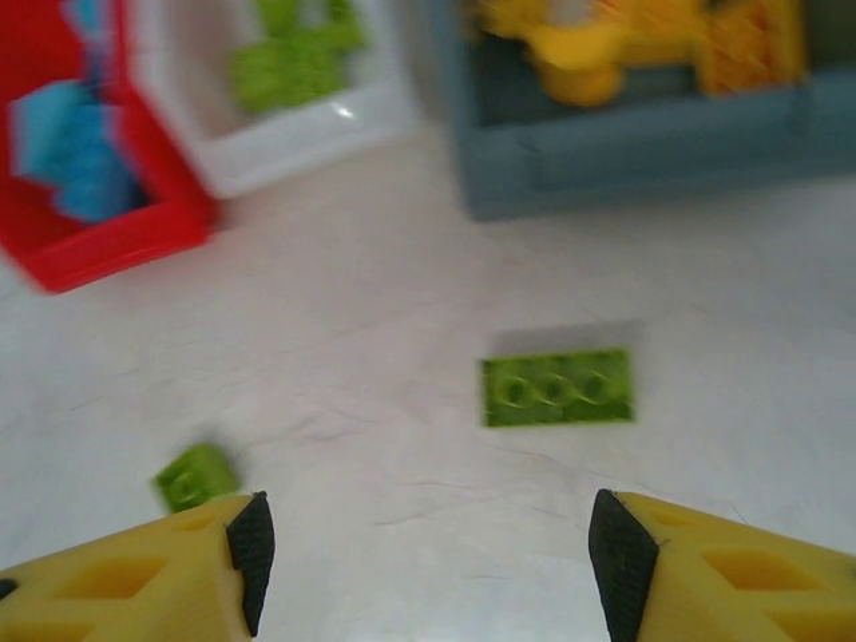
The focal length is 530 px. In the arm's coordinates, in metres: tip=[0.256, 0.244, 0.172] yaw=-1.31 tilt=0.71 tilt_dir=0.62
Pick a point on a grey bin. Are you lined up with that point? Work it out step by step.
Grey bin: at (602, 147)
Spot straight below the gripper: (530, 462)
Gap right in the picture ≈ 0.040 m
Gap up in the picture ≈ 0.120 m
Picture right, in the arm's axes = (cos(yaw), sin(yaw)) = (cos(-1.31), sin(-1.31)) = (0.258, -0.966)
Picture up, in the arm's axes = (-sin(yaw), cos(yaw)) = (0.966, 0.258)
Move = gap right * picture right + gap up * picture up = 0.040 * (0.258, -0.966) + 0.120 * (0.966, 0.258) = (0.126, -0.008) m
Target = tip + move = (0.256, 0.244) + (0.126, -0.008) = (0.382, 0.236) m
Length of the move = sqrt(0.126^2 + (-0.008)^2) = 0.126 m
Lined up (within 0.02 m)? 0.126 >= 0.02, so no
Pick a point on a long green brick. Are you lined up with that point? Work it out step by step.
Long green brick: at (558, 388)
Spot straight below the gripper: (530, 462)
Gap right in the picture ≈ 0.016 m
Gap up in the picture ≈ 0.033 m
Picture right, in the arm's axes = (cos(yaw), sin(yaw)) = (cos(-1.31), sin(-1.31)) = (0.258, -0.966)
Picture up, in the arm's axes = (-sin(yaw), cos(yaw)) = (0.966, 0.258)
Move = gap right * picture right + gap up * picture up = 0.016 * (0.258, -0.966) + 0.033 * (0.966, 0.258) = (0.036, -0.007) m
Target = tip + move = (0.256, 0.244) + (0.036, -0.007) = (0.292, 0.237) m
Length of the move = sqrt(0.036^2 + (-0.007)^2) = 0.037 m
Lined up (within 0.02 m)? 0.037 >= 0.02, so no
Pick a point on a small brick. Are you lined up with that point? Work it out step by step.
Small brick: at (197, 475)
Spot straight below the gripper: (530, 462)
Gap right in the picture ≈ -0.169 m
Gap up in the picture ≈ -0.007 m
Picture right, in the arm's axes = (cos(yaw), sin(yaw)) = (cos(-1.31), sin(-1.31)) = (0.258, -0.966)
Picture up, in the arm's axes = (-sin(yaw), cos(yaw)) = (0.966, 0.258)
Move = gap right * picture right + gap up * picture up = -0.169 * (0.258, -0.966) + (-0.007) * (0.966, 0.258) = (-0.050, 0.161) m
Target = tip + move = (0.256, 0.244) + (-0.050, 0.161) = (0.206, 0.405) m
Length of the move = sqrt((-0.050)^2 + 0.161^2) = 0.169 m
Lined up (within 0.02 m)? 0.169 >= 0.02, so no
